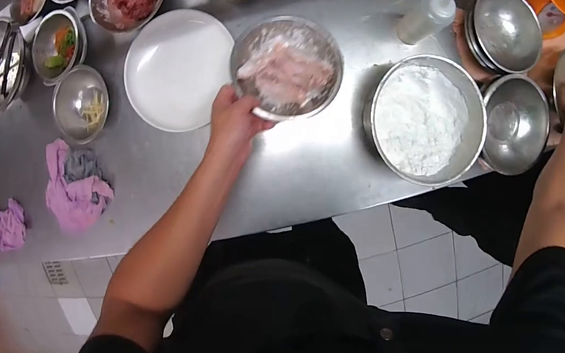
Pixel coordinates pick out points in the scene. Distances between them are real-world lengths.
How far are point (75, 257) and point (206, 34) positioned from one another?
670 millimetres

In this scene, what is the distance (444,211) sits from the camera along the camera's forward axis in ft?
4.013

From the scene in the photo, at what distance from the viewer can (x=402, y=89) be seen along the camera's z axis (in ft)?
1.826

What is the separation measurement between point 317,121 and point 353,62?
0.432ft

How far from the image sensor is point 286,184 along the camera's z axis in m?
0.630

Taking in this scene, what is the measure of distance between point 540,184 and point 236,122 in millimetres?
467

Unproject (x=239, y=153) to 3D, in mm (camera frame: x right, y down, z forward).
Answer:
(-60, -33, 463)

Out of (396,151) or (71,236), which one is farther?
(71,236)

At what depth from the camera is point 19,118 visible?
2.121 feet

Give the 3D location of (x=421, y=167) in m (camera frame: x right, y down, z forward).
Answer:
(0.235, -0.011, 0.528)

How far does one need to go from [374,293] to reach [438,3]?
156.2 cm

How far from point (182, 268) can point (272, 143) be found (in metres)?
0.311

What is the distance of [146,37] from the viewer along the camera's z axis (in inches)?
21.47

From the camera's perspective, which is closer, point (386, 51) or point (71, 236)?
point (386, 51)

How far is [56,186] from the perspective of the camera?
2.027 ft

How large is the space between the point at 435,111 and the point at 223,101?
0.379m

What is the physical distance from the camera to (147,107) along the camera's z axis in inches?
23.16

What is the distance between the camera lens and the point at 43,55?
58.0 centimetres

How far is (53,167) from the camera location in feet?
2.044

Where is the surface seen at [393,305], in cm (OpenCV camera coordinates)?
(60.6, 72.7, 168.1)
